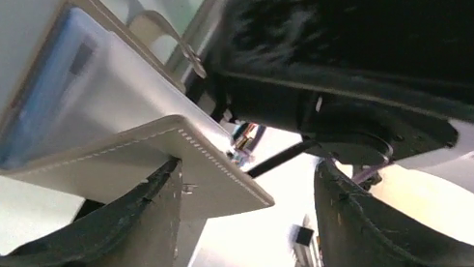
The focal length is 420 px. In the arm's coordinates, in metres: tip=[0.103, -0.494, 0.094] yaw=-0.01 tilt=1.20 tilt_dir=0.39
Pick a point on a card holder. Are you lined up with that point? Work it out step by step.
Card holder: at (99, 118)
Spot straight below the gripper: (70, 125)
Offset right in the image ~ 0.015 m
Offset up in the image ~ -0.004 m
Image right, in the arm's axes = (cos(yaw), sin(yaw)) = (cos(-0.01), sin(-0.01)) = (1.000, -0.010)
Image up, in the arm's axes = (-sin(yaw), cos(yaw)) = (0.010, 1.000)
Move = offset right * image right + offset up * image up = 0.015 * (1.000, -0.010) + (-0.004) * (0.010, 1.000) = (0.015, -0.004) m
Target = tip + move = (0.103, -0.494) + (0.015, -0.004) = (0.118, -0.498) m
Length of the move = sqrt(0.015**2 + (-0.004)**2) = 0.016 m
Lined up (within 0.02 m)? 0.016 < 0.02, so yes
